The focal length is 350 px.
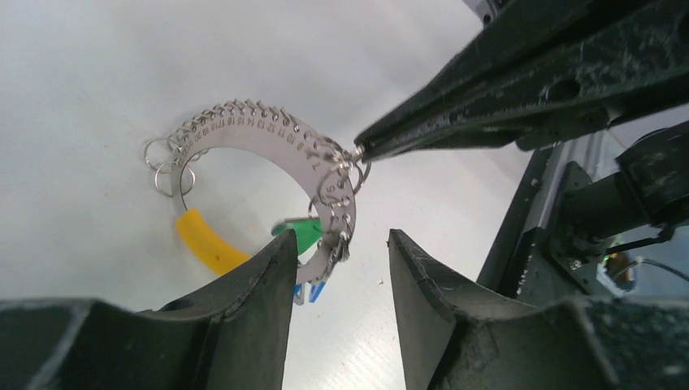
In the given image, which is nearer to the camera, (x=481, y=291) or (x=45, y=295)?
(x=481, y=291)

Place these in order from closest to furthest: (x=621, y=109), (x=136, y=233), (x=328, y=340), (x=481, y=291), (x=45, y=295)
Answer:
(x=481, y=291)
(x=621, y=109)
(x=45, y=295)
(x=136, y=233)
(x=328, y=340)

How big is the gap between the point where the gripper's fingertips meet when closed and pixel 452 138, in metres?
0.071

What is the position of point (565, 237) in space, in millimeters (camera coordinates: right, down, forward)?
(239, 44, 381)

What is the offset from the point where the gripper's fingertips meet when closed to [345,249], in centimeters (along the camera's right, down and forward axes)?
(0.1, 0.6, 1.3)

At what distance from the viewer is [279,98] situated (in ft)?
0.966

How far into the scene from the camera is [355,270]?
0.253 meters

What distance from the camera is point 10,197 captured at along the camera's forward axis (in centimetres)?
17.8

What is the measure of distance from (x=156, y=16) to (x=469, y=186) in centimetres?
31.8

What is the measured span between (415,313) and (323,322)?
5.68 inches

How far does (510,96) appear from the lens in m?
0.123

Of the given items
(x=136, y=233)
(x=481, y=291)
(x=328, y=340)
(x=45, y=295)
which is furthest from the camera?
(x=328, y=340)

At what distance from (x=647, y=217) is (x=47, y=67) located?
0.503 m

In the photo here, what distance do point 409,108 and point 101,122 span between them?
0.195 m

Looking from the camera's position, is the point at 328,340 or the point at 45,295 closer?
the point at 45,295

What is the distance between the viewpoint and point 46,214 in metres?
0.182

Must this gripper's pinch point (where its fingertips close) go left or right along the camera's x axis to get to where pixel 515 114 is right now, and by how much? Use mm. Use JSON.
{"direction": "right", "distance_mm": 63}

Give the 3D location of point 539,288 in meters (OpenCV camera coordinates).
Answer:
(0.184, 0.087, 0.334)

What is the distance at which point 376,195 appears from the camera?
0.971 feet

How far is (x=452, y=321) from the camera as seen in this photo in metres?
0.062

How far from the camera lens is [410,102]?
0.457 feet

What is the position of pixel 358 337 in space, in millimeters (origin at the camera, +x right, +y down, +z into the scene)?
(7, 92, 231)

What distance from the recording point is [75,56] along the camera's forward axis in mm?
228

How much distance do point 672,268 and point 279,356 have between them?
60.9 centimetres

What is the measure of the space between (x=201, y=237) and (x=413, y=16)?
0.422 metres

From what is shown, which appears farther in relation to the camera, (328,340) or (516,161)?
(516,161)

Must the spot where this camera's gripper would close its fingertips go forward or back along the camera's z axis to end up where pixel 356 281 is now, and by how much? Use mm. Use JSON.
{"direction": "forward", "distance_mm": 100}
